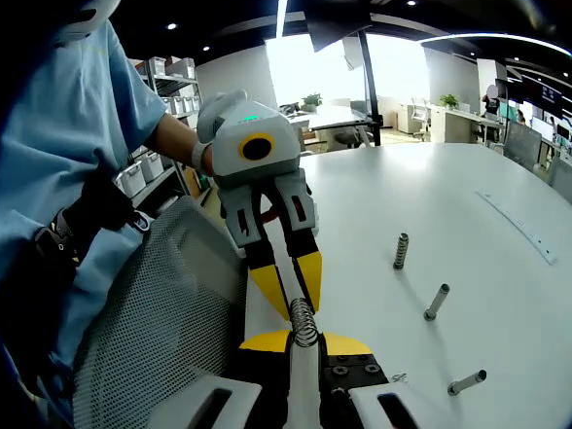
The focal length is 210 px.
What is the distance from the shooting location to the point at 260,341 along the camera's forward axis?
3.37 inches

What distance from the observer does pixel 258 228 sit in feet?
0.573

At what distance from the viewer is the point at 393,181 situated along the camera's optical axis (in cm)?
48.6

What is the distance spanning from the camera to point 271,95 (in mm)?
3917

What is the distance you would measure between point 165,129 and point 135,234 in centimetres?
16.9

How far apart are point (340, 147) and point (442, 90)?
3.342 metres

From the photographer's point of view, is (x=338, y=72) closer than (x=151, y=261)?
No

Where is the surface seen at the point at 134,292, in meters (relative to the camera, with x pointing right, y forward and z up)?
(-0.177, 0.179, -0.083)

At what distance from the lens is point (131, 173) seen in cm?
127.3

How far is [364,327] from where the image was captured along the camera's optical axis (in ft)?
0.667

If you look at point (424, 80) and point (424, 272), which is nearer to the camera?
point (424, 272)

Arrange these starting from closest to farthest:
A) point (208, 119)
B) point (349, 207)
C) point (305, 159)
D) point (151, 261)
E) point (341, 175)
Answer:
1. point (208, 119)
2. point (151, 261)
3. point (349, 207)
4. point (341, 175)
5. point (305, 159)

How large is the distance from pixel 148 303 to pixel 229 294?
0.142 meters

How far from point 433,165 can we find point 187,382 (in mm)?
785

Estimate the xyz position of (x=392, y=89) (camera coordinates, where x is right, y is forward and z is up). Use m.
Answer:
(2.227, 3.487, 2.824)

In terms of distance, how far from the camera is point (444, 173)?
18.99 inches

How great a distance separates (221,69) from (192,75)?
150.1cm

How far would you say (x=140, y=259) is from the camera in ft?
0.682

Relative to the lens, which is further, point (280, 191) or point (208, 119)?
point (280, 191)

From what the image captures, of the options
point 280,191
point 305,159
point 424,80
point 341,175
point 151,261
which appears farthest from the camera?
point 424,80

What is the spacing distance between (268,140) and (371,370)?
15.7cm

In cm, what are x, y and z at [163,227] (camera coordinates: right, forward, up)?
(-17.6, 26.1, -1.4)

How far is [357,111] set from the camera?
0.962 metres
